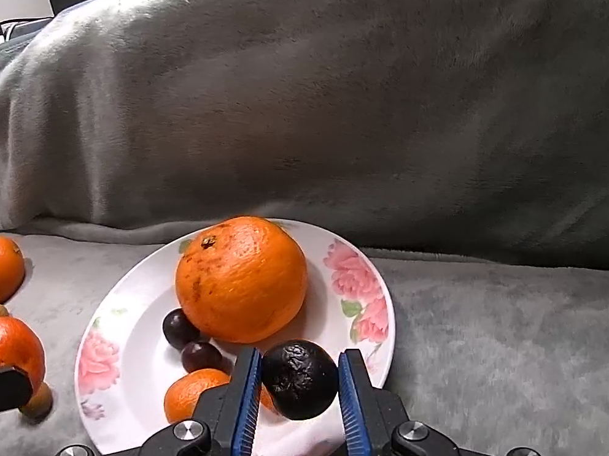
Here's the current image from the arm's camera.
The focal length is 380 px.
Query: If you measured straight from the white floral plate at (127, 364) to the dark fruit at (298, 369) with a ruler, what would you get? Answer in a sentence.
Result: A string stretched from the white floral plate at (127, 364) to the dark fruit at (298, 369) would measure 135 millimetres.
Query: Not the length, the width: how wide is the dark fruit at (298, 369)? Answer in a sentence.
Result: A gripper closing on the dark fruit at (298, 369) needs an opening of about 23 millimetres.
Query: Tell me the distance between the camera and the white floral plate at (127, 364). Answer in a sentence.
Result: Along the camera's viewing axis, the white floral plate at (127, 364) is 202 millimetres out.
